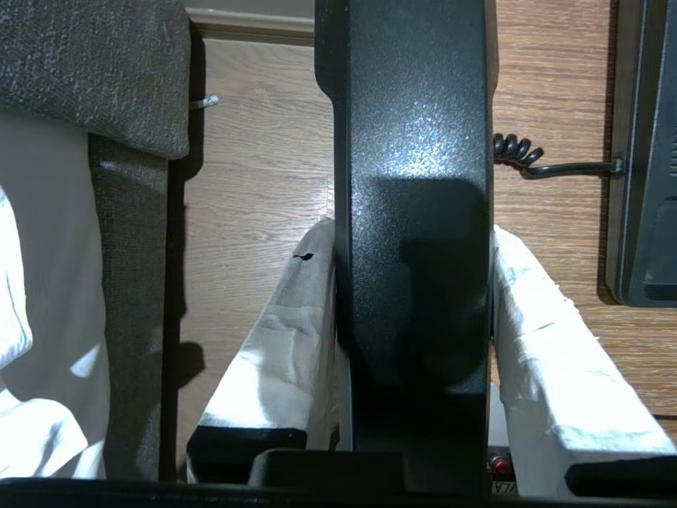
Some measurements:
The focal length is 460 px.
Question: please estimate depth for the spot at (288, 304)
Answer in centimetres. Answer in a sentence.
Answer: The camera is separated from the spot at (288, 304) by 8.1 cm.

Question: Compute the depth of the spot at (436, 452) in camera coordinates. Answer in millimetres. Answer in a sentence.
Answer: From where the picture was taken, the spot at (436, 452) is about 90 mm away.

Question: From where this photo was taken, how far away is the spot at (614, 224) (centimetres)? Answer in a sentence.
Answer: The spot at (614, 224) is at a depth of 26.3 cm.

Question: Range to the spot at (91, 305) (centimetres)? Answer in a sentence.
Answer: From the viewpoint of this photo, the spot at (91, 305) is 51.4 cm away.

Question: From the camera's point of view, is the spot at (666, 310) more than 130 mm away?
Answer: yes

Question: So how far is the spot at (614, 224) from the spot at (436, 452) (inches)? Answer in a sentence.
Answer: The distance from the spot at (614, 224) to the spot at (436, 452) is 9.2 in.

